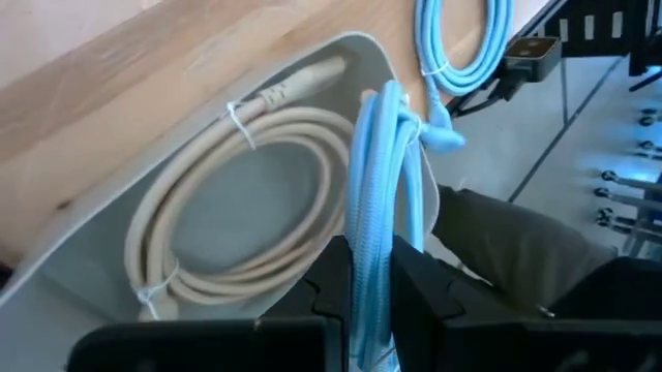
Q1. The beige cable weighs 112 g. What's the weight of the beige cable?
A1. The beige cable weighs 112 g.

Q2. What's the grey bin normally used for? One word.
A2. Storage

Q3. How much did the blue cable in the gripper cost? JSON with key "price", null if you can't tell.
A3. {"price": null}

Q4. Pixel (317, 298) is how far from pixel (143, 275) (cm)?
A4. 15.4 cm

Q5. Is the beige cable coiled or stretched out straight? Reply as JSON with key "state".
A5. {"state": "coiled"}

